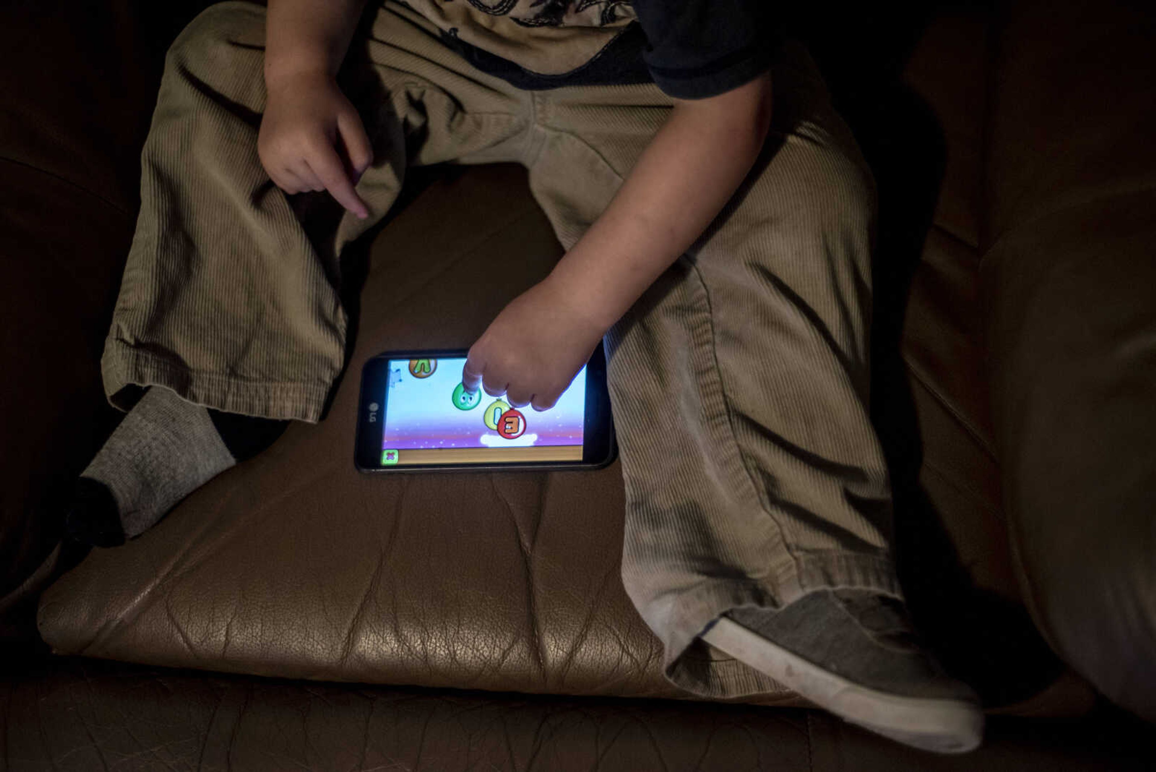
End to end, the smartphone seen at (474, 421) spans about 15 centimetres.
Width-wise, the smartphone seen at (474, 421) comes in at 7 centimetres.
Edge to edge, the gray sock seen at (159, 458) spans 8 centimetres.
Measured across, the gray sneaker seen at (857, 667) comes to 6 centimetres.
